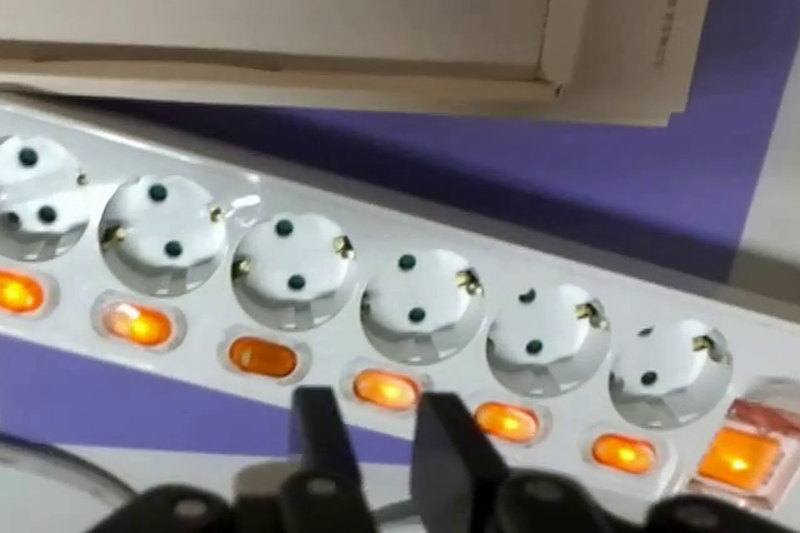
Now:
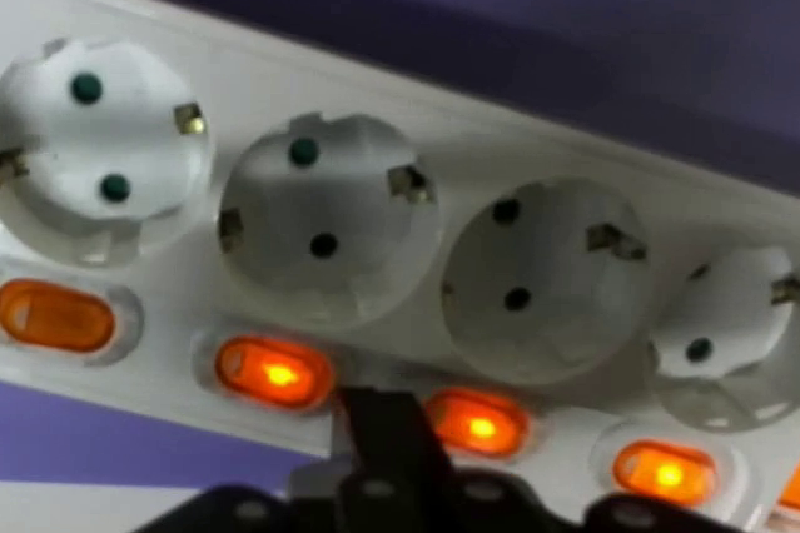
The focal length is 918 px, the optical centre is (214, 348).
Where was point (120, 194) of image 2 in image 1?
[299, 285]
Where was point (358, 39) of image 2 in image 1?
[438, 190]
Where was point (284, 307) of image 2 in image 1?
[394, 352]
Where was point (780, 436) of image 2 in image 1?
[694, 432]
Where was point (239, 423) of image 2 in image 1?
[365, 420]
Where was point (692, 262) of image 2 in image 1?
[640, 326]
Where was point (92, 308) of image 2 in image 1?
[284, 353]
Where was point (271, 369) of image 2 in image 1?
[385, 388]
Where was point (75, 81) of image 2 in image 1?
[278, 224]
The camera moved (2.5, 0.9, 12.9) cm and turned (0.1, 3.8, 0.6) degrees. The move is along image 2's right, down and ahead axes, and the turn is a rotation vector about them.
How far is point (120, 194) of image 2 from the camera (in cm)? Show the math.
Match in image 1: (299, 285)
Lens distortion: small
With the camera's turn undone = (299, 285) rotated by (-0.1, -3.8, -0.6) degrees = (237, 286)
Parallax in x = 237 - 120 = 117 px
Pixels from centre = 237 - 214 = 23 px
Depth = (focal length · move right - pixels from centre · move ahead) / parallax = (918 · 2.5 - 23 · 12.9) / 117 = (2295 - 296.7) / 117 = 1998.3 / 117 = 17.1 cm
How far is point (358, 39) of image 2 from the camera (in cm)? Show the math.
Match in image 1: (438, 190)
Lens distortion: small
With the camera's turn undone = (438, 190) rotated by (-0.1, -3.8, -0.6) degrees = (373, 192)
Parallax in y = 192 - 39 = 153 px
Pixels from centre = 192 - 348 = -156 px
Depth = (focal length · move down - pixels from centre · move ahead) / parallax = (918 · 0.9 - (-156) · 12.9) / 153 = (826.2 - (-2012.4)) / 153 = 2838.6 / 153 = 18.6 cm
